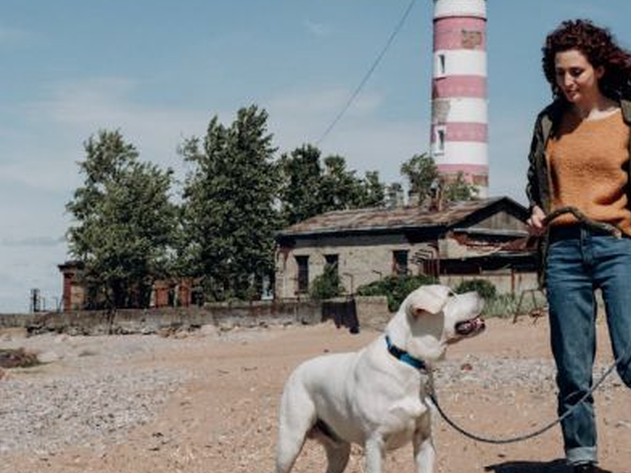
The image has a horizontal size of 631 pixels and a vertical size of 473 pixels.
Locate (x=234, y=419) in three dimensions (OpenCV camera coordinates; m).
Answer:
(-0.82, 1.85, 12.17)

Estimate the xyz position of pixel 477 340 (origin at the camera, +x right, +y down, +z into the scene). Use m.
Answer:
(2.77, 1.79, 21.03)

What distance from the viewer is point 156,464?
10.3 metres

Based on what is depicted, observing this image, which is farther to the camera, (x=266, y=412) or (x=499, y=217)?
(x=499, y=217)

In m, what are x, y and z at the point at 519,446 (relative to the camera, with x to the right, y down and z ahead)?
(1.57, 1.63, 9.51)

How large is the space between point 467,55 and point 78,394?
1751 inches

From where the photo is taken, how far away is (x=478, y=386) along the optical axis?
41.7ft

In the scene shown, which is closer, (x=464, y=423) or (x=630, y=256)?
(x=630, y=256)

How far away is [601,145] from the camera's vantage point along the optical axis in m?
7.33

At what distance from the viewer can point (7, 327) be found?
2427 inches

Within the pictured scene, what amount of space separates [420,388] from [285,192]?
47.4 m

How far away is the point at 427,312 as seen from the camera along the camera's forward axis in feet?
21.5

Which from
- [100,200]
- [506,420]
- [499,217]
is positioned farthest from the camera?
[100,200]

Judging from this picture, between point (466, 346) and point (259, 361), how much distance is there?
4.15 meters

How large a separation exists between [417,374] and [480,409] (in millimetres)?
4837

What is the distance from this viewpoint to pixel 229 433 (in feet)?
37.6

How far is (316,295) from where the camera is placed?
46.7 meters

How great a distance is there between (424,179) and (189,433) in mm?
45439

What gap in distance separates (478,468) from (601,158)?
2.69m

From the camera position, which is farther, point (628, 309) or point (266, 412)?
point (266, 412)

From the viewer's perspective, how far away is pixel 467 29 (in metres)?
59.1

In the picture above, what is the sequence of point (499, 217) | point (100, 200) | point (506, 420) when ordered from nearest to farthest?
point (506, 420)
point (499, 217)
point (100, 200)

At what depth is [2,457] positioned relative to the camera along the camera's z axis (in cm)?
1130
